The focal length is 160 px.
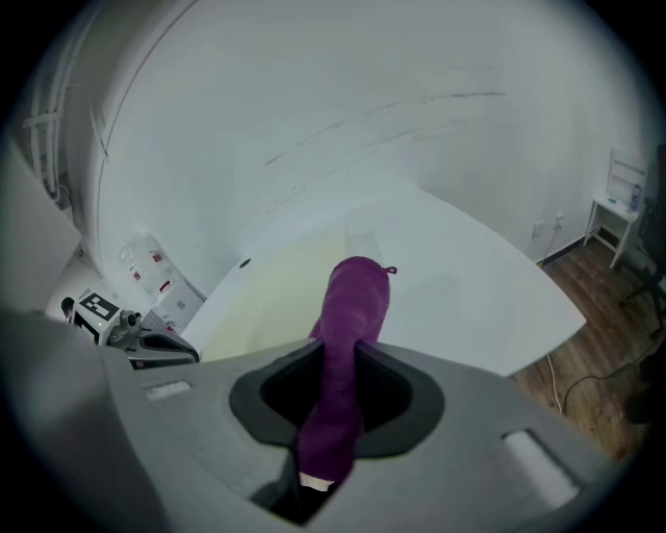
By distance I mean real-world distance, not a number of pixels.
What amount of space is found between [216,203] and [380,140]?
762 mm

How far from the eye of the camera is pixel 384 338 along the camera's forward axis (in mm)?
181

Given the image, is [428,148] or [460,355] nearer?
[460,355]

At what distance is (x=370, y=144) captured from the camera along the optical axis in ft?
1.536

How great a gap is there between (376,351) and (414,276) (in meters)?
0.188

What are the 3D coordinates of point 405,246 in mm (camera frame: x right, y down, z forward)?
(148, -33, 306)

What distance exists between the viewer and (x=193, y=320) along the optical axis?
44.9 centimetres

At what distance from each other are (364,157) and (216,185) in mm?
653

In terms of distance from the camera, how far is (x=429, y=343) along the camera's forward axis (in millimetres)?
152

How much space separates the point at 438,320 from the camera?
167mm

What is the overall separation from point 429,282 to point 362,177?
475 millimetres

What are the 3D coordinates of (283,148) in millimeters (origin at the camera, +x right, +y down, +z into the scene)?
(-184, -423, 494)

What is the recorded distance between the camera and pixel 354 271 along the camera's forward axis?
4.84 inches

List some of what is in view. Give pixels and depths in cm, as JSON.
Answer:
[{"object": "purple cloth", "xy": [348, 345], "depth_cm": 9.8}]

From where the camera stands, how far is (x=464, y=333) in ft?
0.453

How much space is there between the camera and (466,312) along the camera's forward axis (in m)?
0.154

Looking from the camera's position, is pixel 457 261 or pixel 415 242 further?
pixel 415 242

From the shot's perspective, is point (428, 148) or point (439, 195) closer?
point (428, 148)
